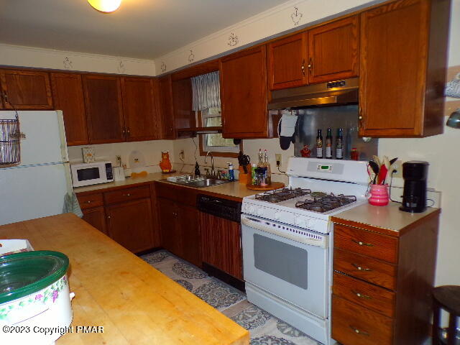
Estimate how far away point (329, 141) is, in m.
2.479
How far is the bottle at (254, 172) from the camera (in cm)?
286.0
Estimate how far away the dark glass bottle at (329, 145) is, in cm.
250.5
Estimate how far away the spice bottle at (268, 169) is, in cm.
289.8
